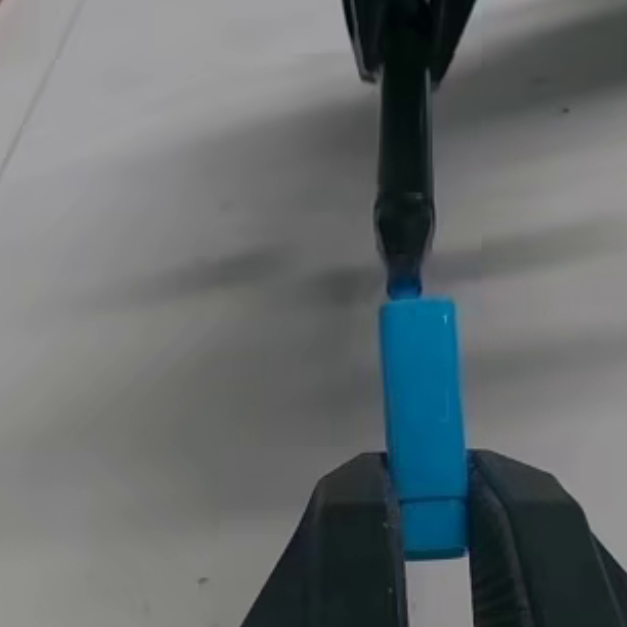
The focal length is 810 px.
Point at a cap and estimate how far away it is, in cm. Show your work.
Position in the image: (421, 414)
Opposite edges: (418, 296), (431, 558)
Span in the image = √((431 − 418)² + (558 − 296)²) = 262 px
Real span ≈ 3.4 cm
Depth = focal length × real span / span in the image = 810 × 3.4 / 262 = 10.5 cm
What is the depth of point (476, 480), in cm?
9.4
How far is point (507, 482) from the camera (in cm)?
8.8
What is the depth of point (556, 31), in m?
0.27
